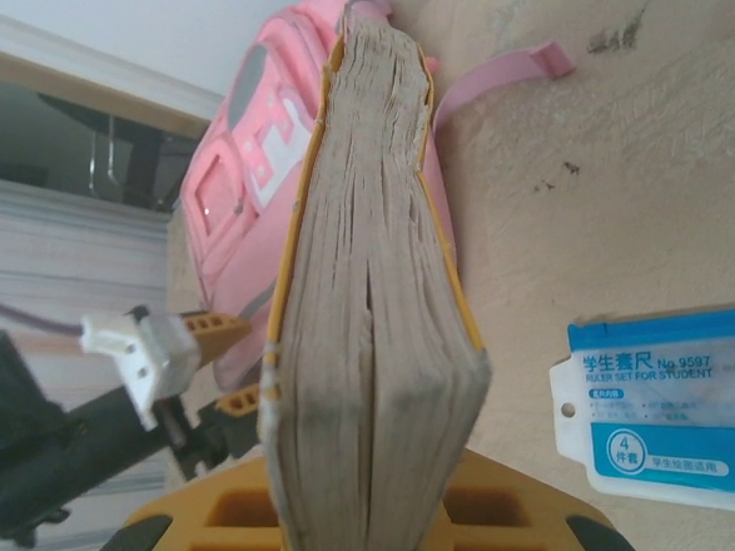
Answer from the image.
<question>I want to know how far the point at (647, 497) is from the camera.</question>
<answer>23.3 centimeters</answer>
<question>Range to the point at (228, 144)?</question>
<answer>54.9 centimeters</answer>
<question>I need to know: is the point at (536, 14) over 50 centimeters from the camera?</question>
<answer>no</answer>
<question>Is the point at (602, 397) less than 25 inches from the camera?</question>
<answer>yes</answer>
